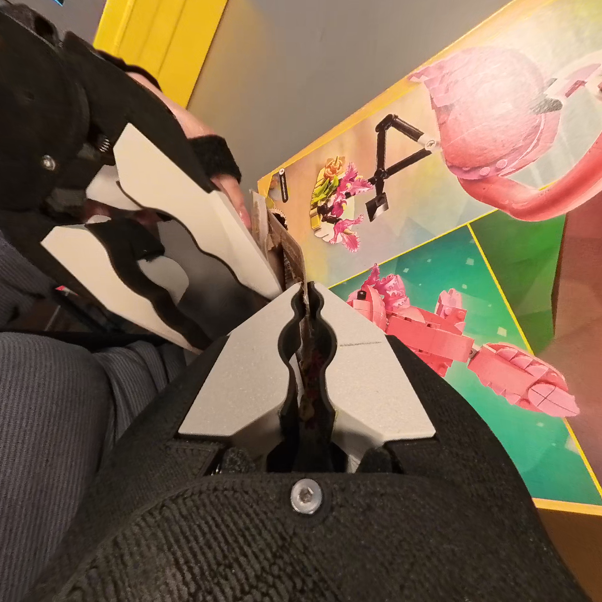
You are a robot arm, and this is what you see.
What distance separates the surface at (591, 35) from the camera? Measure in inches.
3.8in

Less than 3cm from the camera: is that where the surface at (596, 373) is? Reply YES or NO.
NO

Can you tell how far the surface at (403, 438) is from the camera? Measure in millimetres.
62mm

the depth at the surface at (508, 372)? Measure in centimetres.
9.5cm

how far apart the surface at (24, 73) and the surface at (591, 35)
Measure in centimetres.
21.0cm

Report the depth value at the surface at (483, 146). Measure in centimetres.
11.2cm

